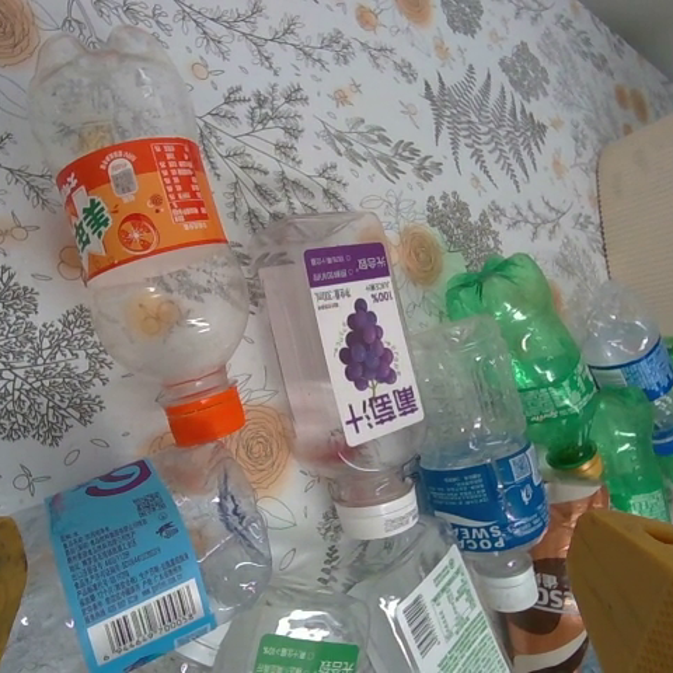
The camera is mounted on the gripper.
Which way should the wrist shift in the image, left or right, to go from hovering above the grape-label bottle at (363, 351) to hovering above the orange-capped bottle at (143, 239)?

left

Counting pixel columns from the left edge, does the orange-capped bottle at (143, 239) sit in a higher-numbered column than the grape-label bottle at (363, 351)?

no

